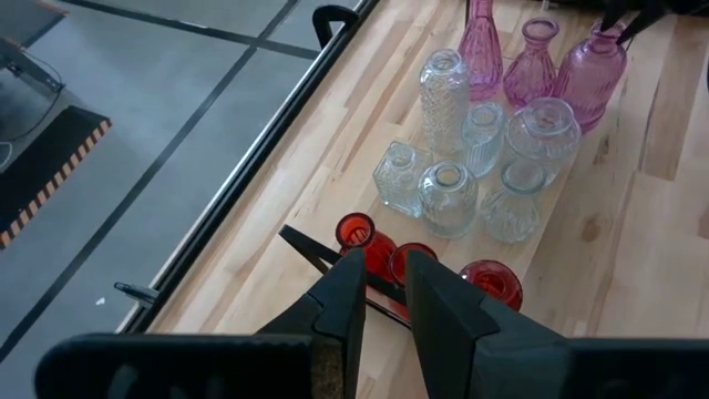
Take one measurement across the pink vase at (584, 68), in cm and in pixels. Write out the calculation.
True size: about 6.2 cm
Edge pixels: (564, 59), (616, 84)
Apparent size = sqrt((616 - 564)^2 + (84 - 59)^2) = 58 px
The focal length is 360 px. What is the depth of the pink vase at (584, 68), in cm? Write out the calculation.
Distance from the camera = focal length * true size / apparent size = 360 * 6.2 / 58 = 38.5 cm
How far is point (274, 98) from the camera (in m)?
1.960
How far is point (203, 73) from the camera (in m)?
2.200
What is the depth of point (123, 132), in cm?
210.8
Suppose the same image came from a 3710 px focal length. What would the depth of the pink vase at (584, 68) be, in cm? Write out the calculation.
Distance from the camera = focal length * true size / apparent size = 3710 * 6.2 / 58 = 396.6 cm
